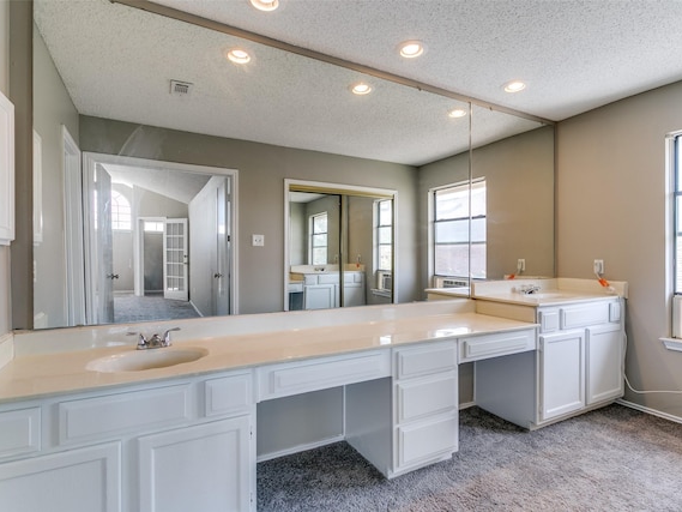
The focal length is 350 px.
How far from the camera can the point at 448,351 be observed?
2013mm

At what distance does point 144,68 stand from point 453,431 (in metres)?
2.77

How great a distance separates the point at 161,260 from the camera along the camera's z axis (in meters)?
2.14

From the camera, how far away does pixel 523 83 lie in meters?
2.54

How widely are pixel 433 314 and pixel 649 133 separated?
2.19 metres

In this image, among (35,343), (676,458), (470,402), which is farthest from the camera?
(470,402)

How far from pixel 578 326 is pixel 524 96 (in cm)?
184

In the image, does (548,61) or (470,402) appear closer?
(548,61)

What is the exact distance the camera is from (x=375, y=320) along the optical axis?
245 centimetres

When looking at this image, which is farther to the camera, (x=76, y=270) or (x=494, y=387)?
(x=494, y=387)

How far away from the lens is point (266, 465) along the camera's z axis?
208 centimetres

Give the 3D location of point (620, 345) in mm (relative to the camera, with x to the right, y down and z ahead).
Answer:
(2281, 733, 2828)

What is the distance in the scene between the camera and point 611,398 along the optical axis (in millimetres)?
2793

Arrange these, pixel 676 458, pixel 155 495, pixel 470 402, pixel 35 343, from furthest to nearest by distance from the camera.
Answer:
pixel 470 402
pixel 676 458
pixel 35 343
pixel 155 495

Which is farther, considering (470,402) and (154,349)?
(470,402)

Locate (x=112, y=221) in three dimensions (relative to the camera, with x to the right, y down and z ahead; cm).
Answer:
(-127, -19, 193)

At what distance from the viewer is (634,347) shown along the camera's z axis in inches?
111

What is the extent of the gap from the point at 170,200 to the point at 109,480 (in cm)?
146

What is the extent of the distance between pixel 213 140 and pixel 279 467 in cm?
206

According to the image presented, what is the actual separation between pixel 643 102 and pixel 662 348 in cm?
192

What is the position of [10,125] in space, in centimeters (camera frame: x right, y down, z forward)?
(-137, -54, 144)

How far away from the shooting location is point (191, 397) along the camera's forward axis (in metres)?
1.38

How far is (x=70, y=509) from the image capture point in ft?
3.95
